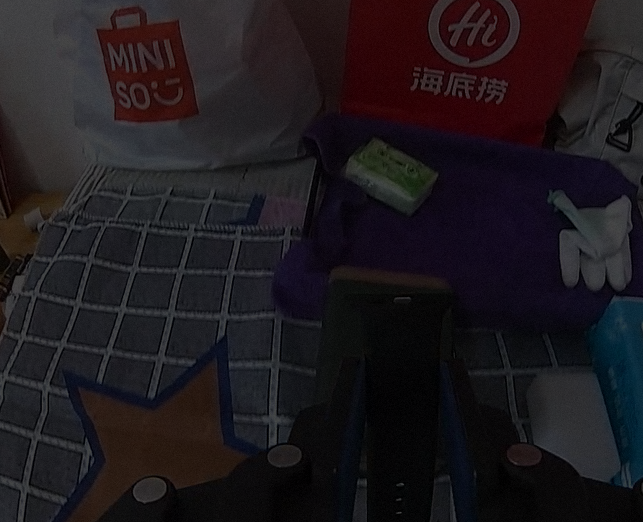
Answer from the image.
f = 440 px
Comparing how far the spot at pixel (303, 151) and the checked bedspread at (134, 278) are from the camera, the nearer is the checked bedspread at (134, 278).
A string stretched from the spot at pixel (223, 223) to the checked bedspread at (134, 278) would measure 9.2 centimeters.
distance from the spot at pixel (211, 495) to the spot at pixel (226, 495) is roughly 1.1 centimeters
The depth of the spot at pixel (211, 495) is 7.3 centimeters.
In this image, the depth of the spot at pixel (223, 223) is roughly 38.5 centimeters.
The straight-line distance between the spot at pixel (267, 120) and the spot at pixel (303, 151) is 6.1 centimeters.
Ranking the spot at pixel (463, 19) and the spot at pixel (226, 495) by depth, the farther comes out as the spot at pixel (463, 19).
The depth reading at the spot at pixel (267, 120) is 38.6 centimeters.
